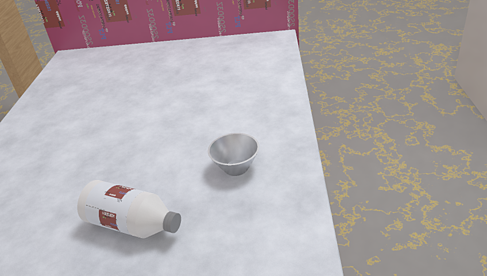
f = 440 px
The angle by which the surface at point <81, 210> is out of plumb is 20 deg.
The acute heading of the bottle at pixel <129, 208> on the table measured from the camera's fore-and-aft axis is 63 deg.
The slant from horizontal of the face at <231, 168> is 64 deg.
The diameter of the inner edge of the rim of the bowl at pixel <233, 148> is 84 millimetres.
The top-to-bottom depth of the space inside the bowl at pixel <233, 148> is 43 millimetres.
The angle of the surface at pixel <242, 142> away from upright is 27 deg.
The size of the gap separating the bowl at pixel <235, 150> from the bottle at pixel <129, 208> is 111 millimetres.
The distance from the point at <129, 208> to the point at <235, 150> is 234 millimetres.
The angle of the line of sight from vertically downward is 54 deg.
